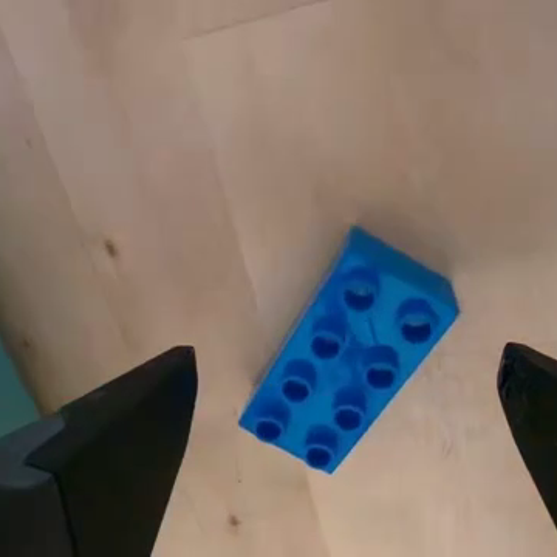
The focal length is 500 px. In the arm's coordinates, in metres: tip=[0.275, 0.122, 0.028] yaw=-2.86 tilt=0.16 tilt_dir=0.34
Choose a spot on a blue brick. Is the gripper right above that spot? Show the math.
Blue brick: pixel (350, 348)
Where the gripper would land: (364, 321)
Gap right in the image ≈ -0.004 m
Gap up in the image ≈ -0.009 m
Image right, in the arm's axes = (cos(yaw), sin(yaw)) = (cos(-2.86), sin(-2.86)) = (-0.961, -0.278)
Image up, in the arm's axes = (-sin(yaw), cos(yaw)) = (0.278, -0.961)
Move = gap right × image right + gap up × image up = -0.004 × (-0.961, -0.278) + (-0.009) × (0.278, -0.961) = (0.001, 0.010) m
Goal = tip + move = (0.275, 0.122) + (0.001, 0.010) = (0.276, 0.132) m
Distance to move = √(0.001² + 0.010²) = 0.010 m
Lined up (within 0.02 m)? 0.010 < 0.02, so yes
